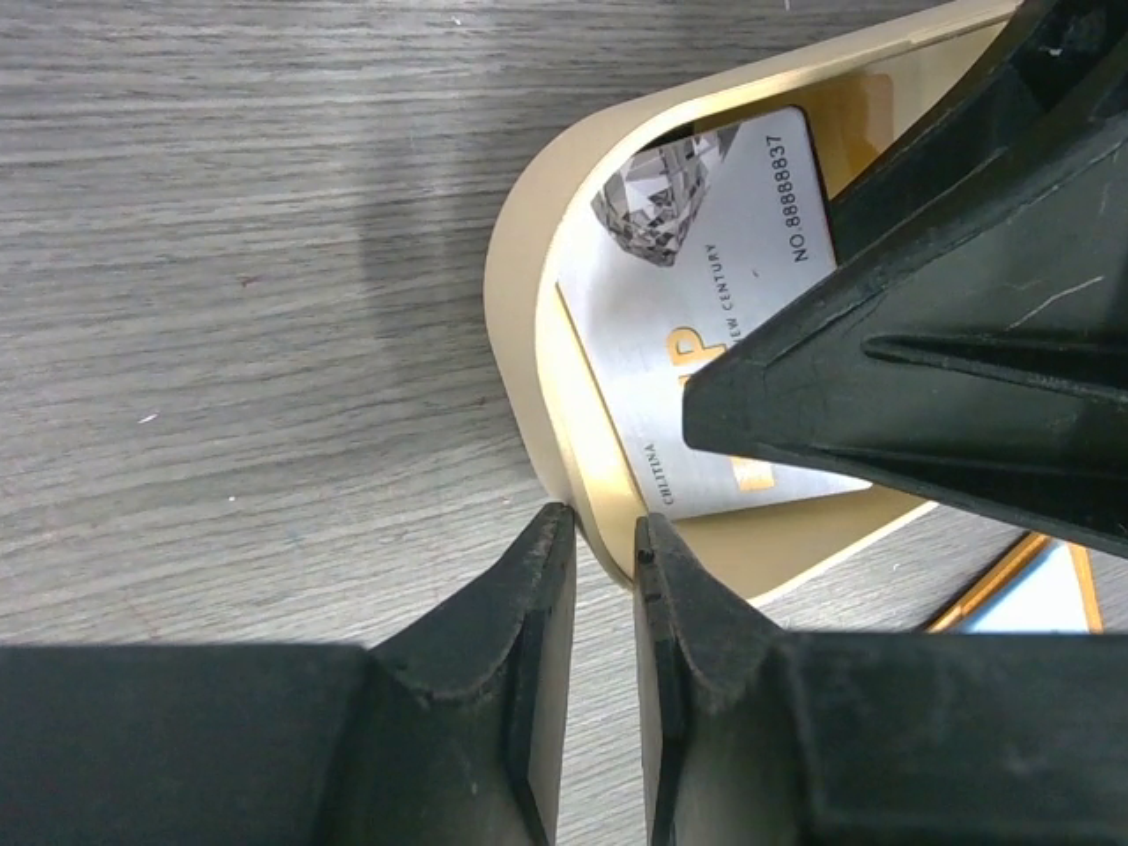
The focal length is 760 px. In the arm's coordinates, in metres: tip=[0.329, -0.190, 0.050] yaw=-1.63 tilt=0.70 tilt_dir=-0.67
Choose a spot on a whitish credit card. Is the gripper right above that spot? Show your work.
Whitish credit card: pixel (698, 238)
Where the gripper would land: (600, 519)
Gap right in the image ≈ 0.020 m
Gap up in the image ≈ 0.052 m
Image right, in the arm's axes = (cos(yaw), sin(yaw)) = (cos(-1.63), sin(-1.63)) = (-0.059, -0.998)
Image up, in the arm's axes = (-sin(yaw), cos(yaw)) = (0.998, -0.059)
Move = gap right × image right + gap up × image up = 0.020 × (-0.059, -0.998) + 0.052 × (0.998, -0.059) = (0.051, -0.023) m
Target = tip + move = (0.329, -0.190) + (0.051, -0.023) = (0.380, -0.213) m
Length of the move = √(0.051² + (-0.023)²) = 0.056 m
Lined up (within 0.02 m)? 0.056 ≥ 0.02, so no
